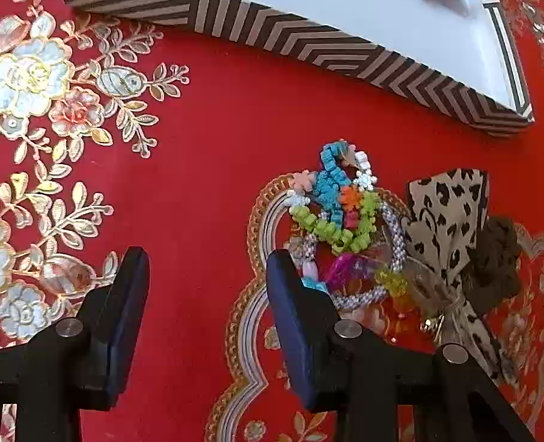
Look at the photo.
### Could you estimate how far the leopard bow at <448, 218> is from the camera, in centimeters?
about 18.1 cm

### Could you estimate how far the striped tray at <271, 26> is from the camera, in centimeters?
about 17.3 cm

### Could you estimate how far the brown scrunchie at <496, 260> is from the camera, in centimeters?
about 19.9 cm

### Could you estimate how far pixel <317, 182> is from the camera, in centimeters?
about 18.4 cm

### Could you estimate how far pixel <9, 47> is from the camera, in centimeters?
about 15.5 cm

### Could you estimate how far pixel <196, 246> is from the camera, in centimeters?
about 17.0 cm

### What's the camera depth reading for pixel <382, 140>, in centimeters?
about 21.2 cm

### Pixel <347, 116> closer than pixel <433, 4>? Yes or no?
yes

